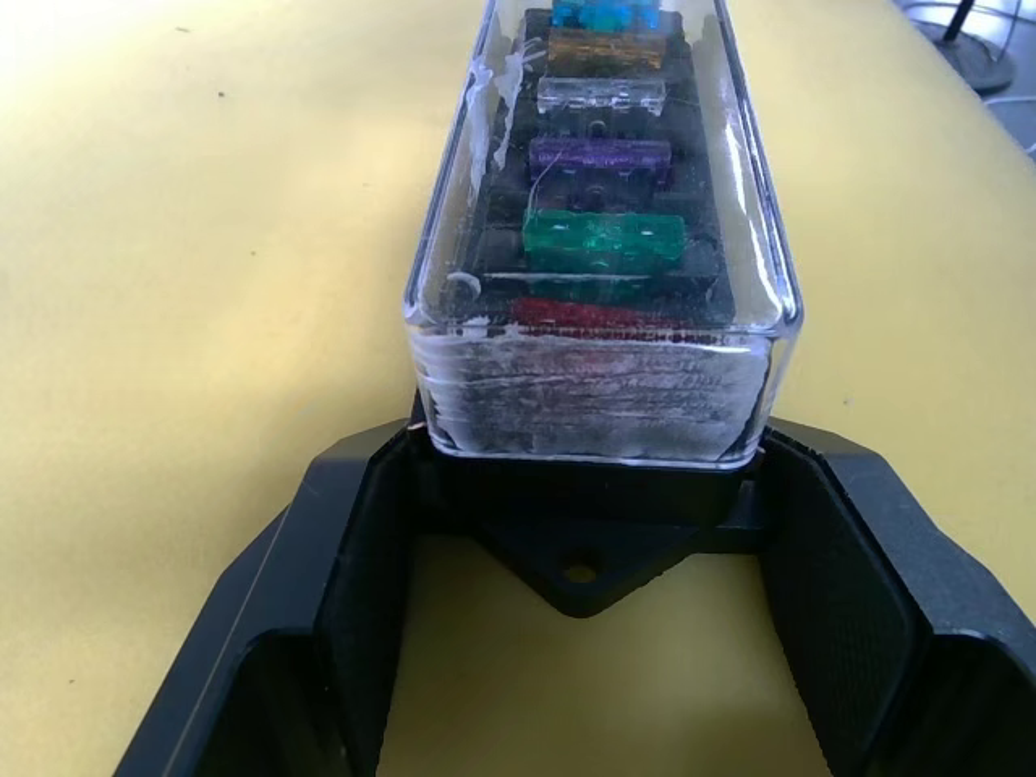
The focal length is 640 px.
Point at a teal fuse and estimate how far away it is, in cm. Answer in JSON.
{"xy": [599, 243], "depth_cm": 7.6}
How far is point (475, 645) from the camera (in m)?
0.085
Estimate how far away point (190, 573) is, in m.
0.089
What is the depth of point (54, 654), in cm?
8.2
